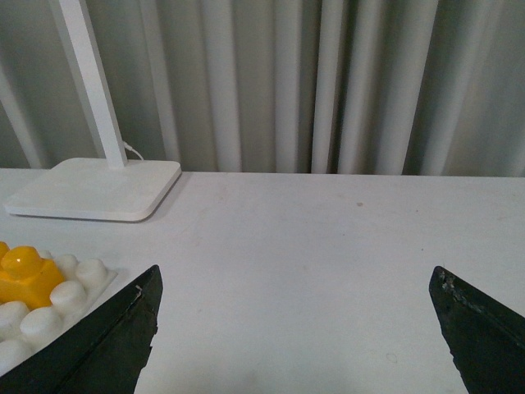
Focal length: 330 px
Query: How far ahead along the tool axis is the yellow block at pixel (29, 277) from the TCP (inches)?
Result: 4.6 in or so.
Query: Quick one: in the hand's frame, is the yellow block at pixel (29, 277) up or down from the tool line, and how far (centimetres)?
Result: It's 11.3 cm down in the gripper's frame.
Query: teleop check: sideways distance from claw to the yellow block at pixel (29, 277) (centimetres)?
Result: Should be 19.5 cm to the left.
